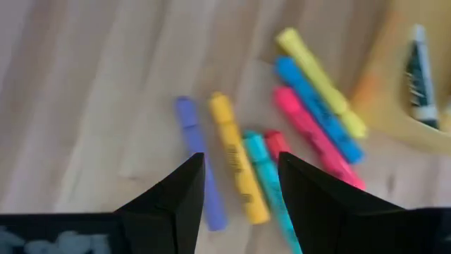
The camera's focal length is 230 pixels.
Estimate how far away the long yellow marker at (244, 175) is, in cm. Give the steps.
Real size ~ 12.3 cm
Opposite edges: (215, 92), (261, 222)
Size in pixels = sqrt((261 - 215)**2 + (222 - 92)**2) = 138 px
Depth = focal length * real size / size in pixels = 230 * 12.3 / 138 = 20.5 cm
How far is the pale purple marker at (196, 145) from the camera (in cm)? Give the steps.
Real size ~ 12.7 cm
Opposite edges: (182, 96), (220, 229)
Size in pixels = sqrt((220 - 182)**2 + (229 - 96)**2) = 138 px
Depth = focal length * real size / size in pixels = 230 * 12.7 / 138 = 21.2 cm
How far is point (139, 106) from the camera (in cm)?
21.8
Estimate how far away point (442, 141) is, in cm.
18.5
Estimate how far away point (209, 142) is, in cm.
22.0
